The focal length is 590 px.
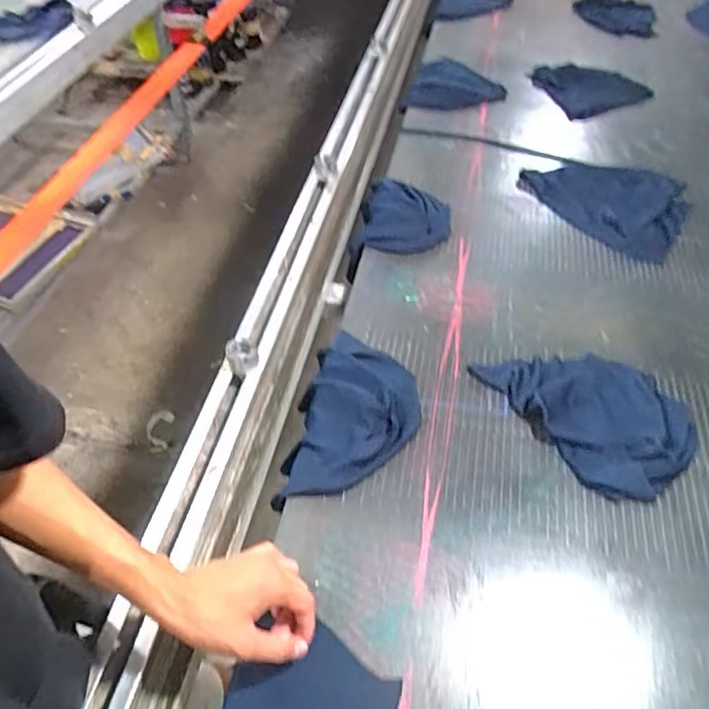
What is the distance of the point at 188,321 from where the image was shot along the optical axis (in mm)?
2051

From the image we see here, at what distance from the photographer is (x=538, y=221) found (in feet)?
3.315

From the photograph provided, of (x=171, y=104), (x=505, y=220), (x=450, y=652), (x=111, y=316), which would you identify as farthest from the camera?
(x=171, y=104)

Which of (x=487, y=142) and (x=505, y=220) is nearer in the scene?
(x=505, y=220)

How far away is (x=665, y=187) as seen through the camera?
108.2 cm

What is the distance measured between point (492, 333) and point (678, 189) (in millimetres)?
559

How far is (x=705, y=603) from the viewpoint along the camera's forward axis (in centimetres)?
57.6

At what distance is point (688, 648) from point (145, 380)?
5.253ft

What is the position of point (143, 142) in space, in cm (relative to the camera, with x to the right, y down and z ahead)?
(-82.4, -82.7, 228.6)

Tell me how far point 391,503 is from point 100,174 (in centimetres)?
199.7

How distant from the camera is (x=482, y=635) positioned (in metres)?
0.558

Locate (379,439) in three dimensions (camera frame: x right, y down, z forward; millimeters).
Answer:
(29, 100, 687)

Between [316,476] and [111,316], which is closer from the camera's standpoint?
[316,476]

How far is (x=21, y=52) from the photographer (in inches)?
54.69

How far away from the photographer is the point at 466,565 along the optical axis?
0.601m

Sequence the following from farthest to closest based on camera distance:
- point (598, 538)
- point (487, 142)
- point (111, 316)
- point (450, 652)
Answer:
point (111, 316) → point (487, 142) → point (598, 538) → point (450, 652)

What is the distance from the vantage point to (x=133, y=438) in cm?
163.6

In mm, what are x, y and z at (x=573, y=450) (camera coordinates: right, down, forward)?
(258, 113, 689)

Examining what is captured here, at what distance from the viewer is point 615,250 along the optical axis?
0.945 meters

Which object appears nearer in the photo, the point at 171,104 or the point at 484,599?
the point at 484,599

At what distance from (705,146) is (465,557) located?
1047 millimetres

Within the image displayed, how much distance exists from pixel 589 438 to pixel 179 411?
1284 mm

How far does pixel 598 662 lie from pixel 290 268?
0.621 meters
